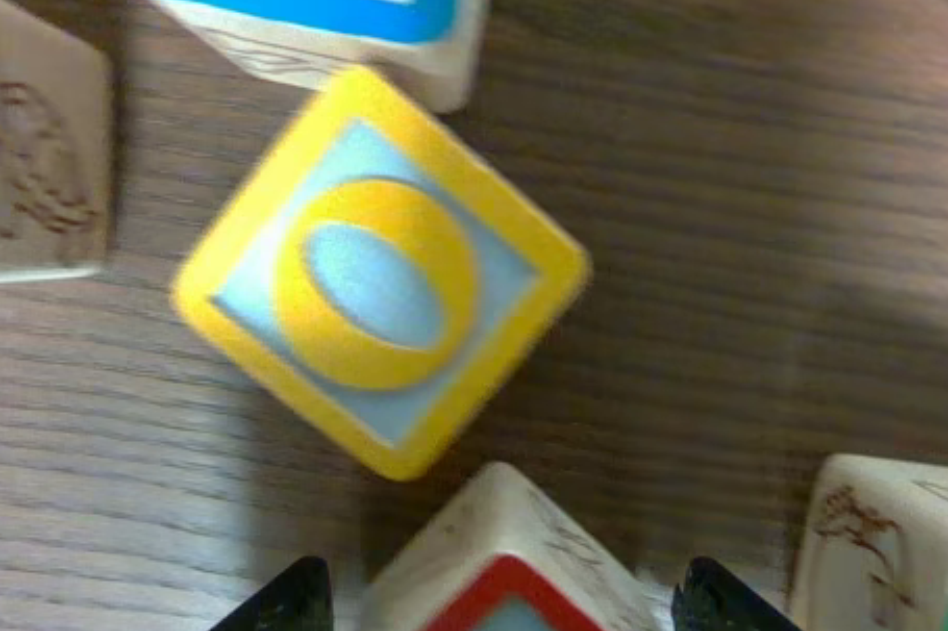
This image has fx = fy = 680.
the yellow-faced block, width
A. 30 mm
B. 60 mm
A. 30 mm
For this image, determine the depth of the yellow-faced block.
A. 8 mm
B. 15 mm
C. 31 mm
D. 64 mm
D. 64 mm
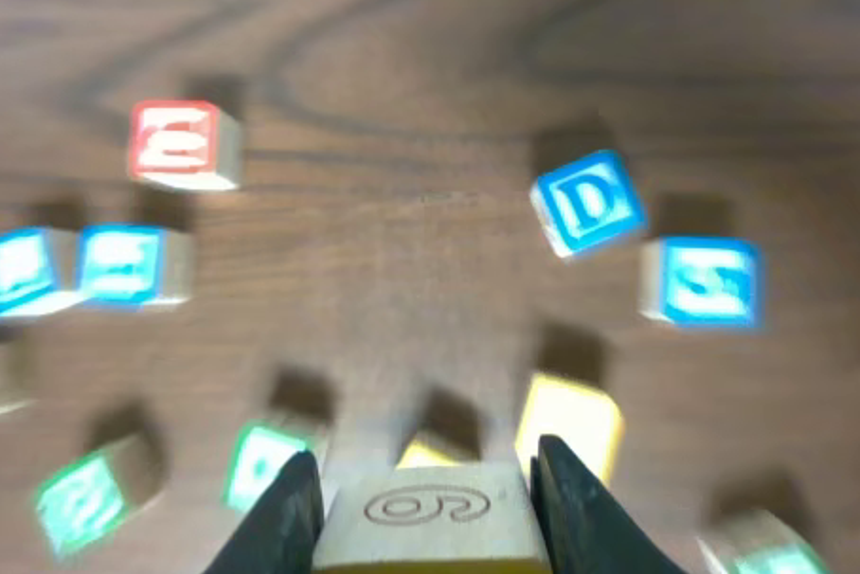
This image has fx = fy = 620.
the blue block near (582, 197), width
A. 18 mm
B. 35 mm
B. 35 mm
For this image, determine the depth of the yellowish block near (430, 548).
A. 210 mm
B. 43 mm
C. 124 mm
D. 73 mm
D. 73 mm
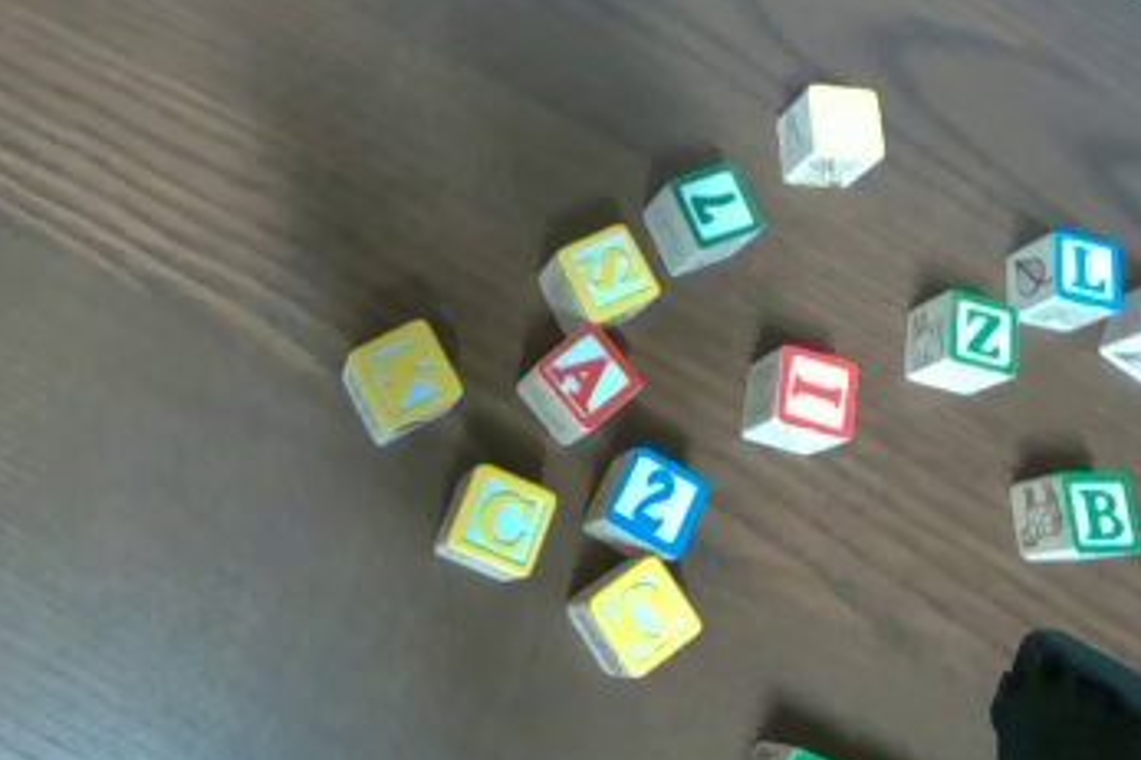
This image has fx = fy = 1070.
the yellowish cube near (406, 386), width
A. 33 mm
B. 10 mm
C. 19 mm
A. 33 mm
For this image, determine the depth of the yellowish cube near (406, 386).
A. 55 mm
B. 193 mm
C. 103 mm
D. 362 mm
D. 362 mm
